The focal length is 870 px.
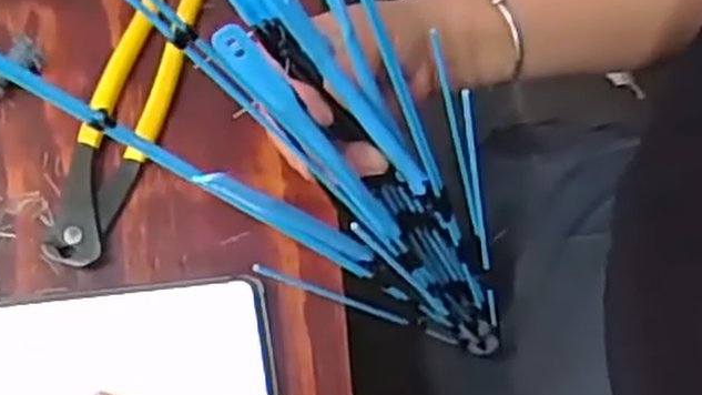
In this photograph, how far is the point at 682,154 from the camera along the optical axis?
1.103 feet

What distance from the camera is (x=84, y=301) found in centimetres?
39.4

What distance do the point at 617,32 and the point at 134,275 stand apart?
0.902ft

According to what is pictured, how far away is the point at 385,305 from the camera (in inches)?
17.36

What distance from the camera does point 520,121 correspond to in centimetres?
65.9

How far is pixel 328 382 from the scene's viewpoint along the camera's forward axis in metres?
0.427

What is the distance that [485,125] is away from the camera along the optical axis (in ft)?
2.154

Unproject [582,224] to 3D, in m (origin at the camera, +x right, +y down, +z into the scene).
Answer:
(0.134, 0.015, 0.548)

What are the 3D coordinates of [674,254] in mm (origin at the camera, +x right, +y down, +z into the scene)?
(109, 19, 325)

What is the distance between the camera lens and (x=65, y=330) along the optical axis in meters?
0.390

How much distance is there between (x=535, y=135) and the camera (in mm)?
649

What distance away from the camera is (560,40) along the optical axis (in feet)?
1.547

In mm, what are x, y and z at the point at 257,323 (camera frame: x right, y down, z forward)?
(-46, 60, 419)
